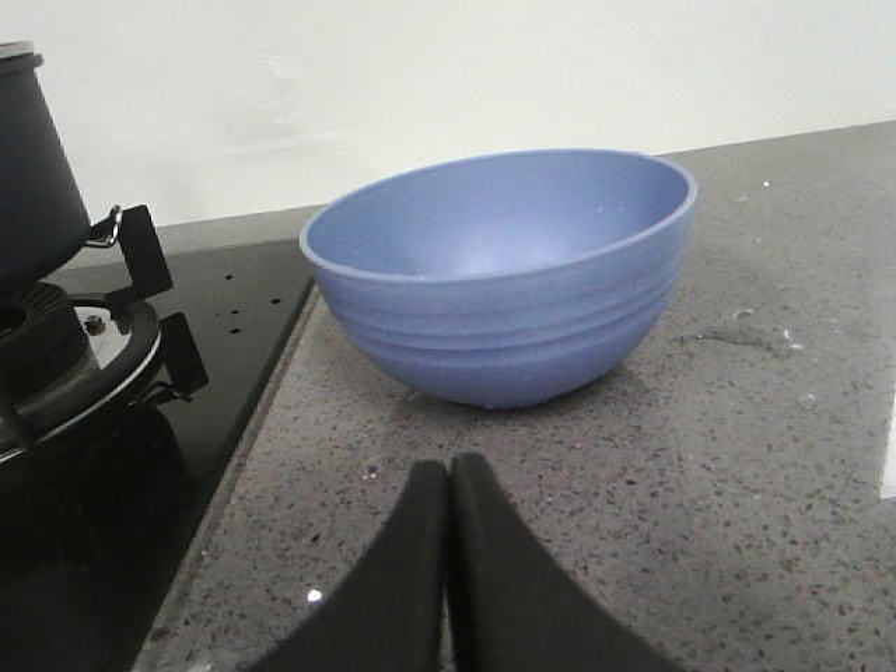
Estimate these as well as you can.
1. From this photo, how wide is the blue bowl near 504,275, in cm? Roughly is fine.
12
2. How far from the camera would you say the blue bowl near 504,275 is, in cm? Roughly is fine.
20
3. How far does the camera sit from the speckled counter near 700,462, in cm? Roughly is fine.
23
